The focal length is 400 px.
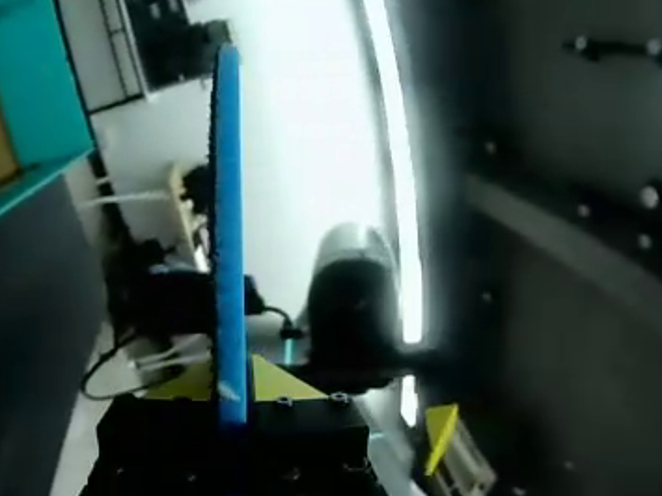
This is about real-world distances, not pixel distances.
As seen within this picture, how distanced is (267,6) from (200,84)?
824 mm

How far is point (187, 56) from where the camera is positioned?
227.7 centimetres

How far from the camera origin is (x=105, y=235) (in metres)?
2.729

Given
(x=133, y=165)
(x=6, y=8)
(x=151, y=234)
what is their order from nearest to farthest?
1. (x=6, y=8)
2. (x=133, y=165)
3. (x=151, y=234)

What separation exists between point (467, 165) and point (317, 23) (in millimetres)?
1710

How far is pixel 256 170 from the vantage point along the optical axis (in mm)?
3113

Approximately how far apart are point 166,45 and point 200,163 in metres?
1.015

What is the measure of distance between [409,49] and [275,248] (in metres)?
2.053

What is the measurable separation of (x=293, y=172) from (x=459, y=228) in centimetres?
162.3

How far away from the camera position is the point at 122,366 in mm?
2429

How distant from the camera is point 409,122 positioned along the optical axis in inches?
110.92

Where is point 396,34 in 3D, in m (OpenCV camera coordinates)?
(0.539, -1.494, 2.514)

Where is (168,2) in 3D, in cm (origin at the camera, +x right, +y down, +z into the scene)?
(-100.8, -164.1, 208.6)

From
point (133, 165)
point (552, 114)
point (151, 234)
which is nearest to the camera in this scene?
point (552, 114)

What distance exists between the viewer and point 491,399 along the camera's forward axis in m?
3.925

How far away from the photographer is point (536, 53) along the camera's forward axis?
2.236 m

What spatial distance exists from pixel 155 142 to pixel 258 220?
108.3 centimetres

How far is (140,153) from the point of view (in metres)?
2.769

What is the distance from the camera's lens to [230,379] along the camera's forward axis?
0.284ft

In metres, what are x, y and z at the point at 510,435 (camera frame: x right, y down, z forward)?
(1.986, 1.962, 3.531)

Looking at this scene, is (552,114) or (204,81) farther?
(204,81)

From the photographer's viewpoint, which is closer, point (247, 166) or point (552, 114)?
point (552, 114)
